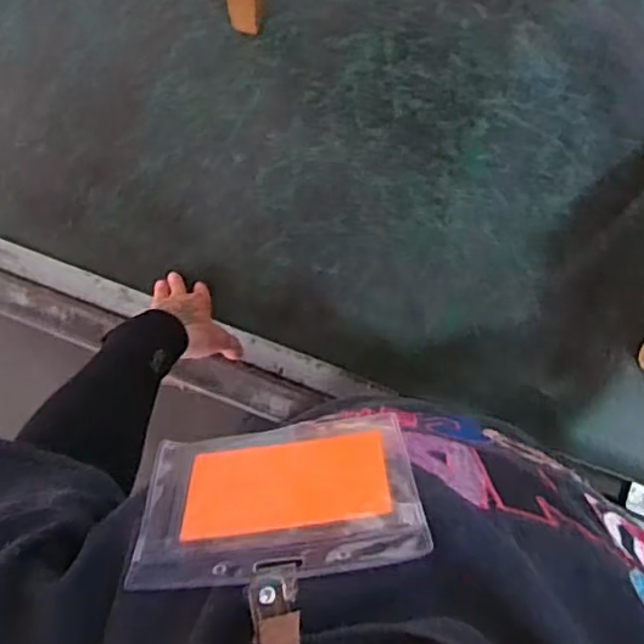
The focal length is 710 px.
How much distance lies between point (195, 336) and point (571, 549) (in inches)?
17.79

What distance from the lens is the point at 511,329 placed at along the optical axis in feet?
2.539

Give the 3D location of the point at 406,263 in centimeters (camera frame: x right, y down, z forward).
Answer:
(9.5, -6.6, 79.6)

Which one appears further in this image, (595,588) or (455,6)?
(455,6)

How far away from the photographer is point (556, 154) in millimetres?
789

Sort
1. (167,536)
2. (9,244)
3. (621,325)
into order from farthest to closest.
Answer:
(9,244) > (621,325) > (167,536)

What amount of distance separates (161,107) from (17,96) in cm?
18.2

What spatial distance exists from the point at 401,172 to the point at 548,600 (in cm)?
62.2

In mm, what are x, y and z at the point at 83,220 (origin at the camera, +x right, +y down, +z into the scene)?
(-281, -120, 837)

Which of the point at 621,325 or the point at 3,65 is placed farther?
the point at 3,65

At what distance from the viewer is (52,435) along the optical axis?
1.657ft

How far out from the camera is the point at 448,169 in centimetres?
80.3

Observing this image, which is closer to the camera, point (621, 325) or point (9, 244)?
point (621, 325)

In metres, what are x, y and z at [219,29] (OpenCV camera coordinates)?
(-0.124, -0.354, 0.846)

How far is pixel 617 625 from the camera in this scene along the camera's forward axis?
0.813ft

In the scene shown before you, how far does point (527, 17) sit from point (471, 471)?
67.5 cm

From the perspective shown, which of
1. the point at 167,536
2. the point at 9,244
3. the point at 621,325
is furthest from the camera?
the point at 9,244

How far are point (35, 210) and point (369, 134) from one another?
0.403 m

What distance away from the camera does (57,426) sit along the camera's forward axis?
51.2 centimetres

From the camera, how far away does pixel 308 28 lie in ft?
2.738

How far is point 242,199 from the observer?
32.28 inches

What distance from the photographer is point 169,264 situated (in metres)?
0.814

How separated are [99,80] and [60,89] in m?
0.050
